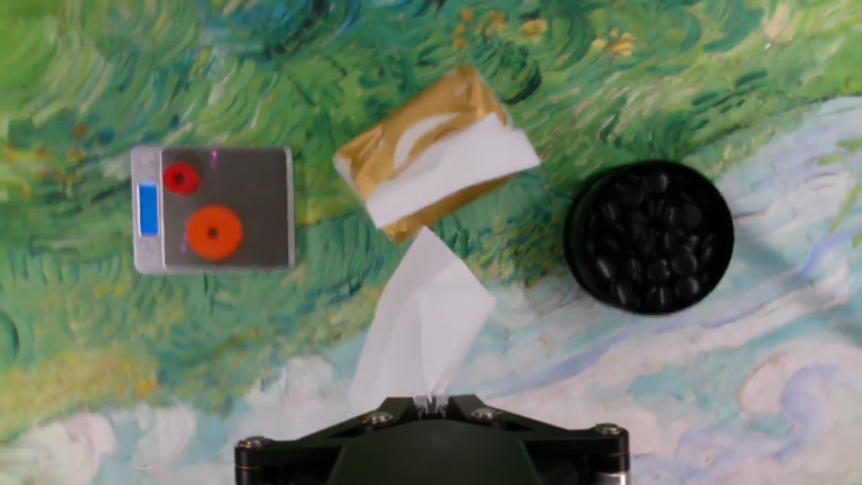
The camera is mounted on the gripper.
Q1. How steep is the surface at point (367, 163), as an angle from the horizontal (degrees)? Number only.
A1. 26

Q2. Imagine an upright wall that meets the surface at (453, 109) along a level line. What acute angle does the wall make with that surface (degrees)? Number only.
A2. 62

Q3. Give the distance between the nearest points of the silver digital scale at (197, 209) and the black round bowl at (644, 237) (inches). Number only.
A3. 9.1

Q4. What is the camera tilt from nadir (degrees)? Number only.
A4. 5

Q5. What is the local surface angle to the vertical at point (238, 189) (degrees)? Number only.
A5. 88

